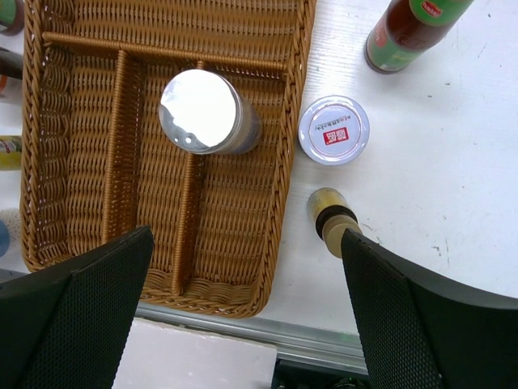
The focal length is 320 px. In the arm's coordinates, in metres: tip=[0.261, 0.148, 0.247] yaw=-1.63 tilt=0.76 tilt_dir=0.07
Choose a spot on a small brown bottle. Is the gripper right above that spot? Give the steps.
Small brown bottle: pixel (332, 215)
Where the gripper would land: (275, 192)
Gap right in the picture ≈ 0.053 m
Gap up in the picture ≈ -0.011 m
Picture right, in the arm's axes = (cos(yaw), sin(yaw)) = (cos(-1.63), sin(-1.63)) = (-0.059, -0.998)
Picture up, in the arm's axes = (-sin(yaw), cos(yaw)) = (0.998, -0.059)
Move = gap right · picture right + gap up · picture up = 0.053 · (-0.059, -0.998) + (-0.011) · (0.998, -0.059) = (-0.014, -0.052) m
Goal = tip + move = (0.261, 0.148) + (-0.014, -0.052) = (0.247, 0.096) m
Length of the move = √((-0.014)² + (-0.052)²) = 0.054 m
Lined up (within 0.02 m)? 0.054 ≥ 0.02, so no
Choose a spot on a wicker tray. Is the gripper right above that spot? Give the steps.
Wicker tray: pixel (117, 176)
Where the gripper would land: (275, 192)
Gap right in the picture ≈ -0.177 m
Gap up in the picture ≈ 0.014 m
Picture right, in the arm's axes = (cos(yaw), sin(yaw)) = (cos(-1.63), sin(-1.63)) = (-0.059, -0.998)
Picture up, in the arm's axes = (-sin(yaw), cos(yaw)) = (0.998, -0.059)
Move = gap right · picture right + gap up · picture up = -0.177 · (-0.059, -0.998) + 0.014 · (0.998, -0.059) = (0.024, 0.176) m
Goal = tip + move = (0.261, 0.148) + (0.024, 0.176) = (0.285, 0.324) m
Length of the move = √(0.024² + 0.176²) = 0.178 m
Lined up (within 0.02 m)? 0.178 ≥ 0.02, so no
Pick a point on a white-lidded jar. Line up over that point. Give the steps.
White-lidded jar: pixel (204, 115)
Where the gripper would land: (275, 192)
Gap right in the picture ≈ -0.042 m
Gap up in the picture ≈ 0.065 m
Picture right, in the arm's axes = (cos(yaw), sin(yaw)) = (cos(-1.63), sin(-1.63)) = (-0.059, -0.998)
Picture up, in the arm's axes = (-sin(yaw), cos(yaw)) = (0.998, -0.059)
Move = gap right · picture right + gap up · picture up = -0.042 · (-0.059, -0.998) + 0.065 · (0.998, -0.059) = (0.067, 0.038) m
Goal = tip + move = (0.261, 0.148) + (0.067, 0.038) = (0.328, 0.186) m
Length of the move = √(0.067² + 0.038²) = 0.077 m
Lined up before the move (within 0.02 m)? 0.077 ≥ 0.02, so no
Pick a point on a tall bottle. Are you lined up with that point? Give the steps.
Tall bottle: pixel (413, 26)
Where the gripper would land: (275, 192)
Gap right in the picture ≈ 0.107 m
Gap up in the picture ≈ 0.135 m
Picture right, in the arm's axes = (cos(yaw), sin(yaw)) = (cos(-1.63), sin(-1.63)) = (-0.059, -0.998)
Picture up, in the arm's axes = (-sin(yaw), cos(yaw)) = (0.998, -0.059)
Move = gap right · picture right + gap up · picture up = 0.107 · (-0.059, -0.998) + 0.135 · (0.998, -0.059) = (0.128, -0.115) m
Goal = tip + move = (0.261, 0.148) + (0.128, -0.115) = (0.389, 0.033) m
Length of the move = √(0.128² + (-0.115)²) = 0.172 m
Lined up (within 0.02 m)? 0.172 ≥ 0.02, so no
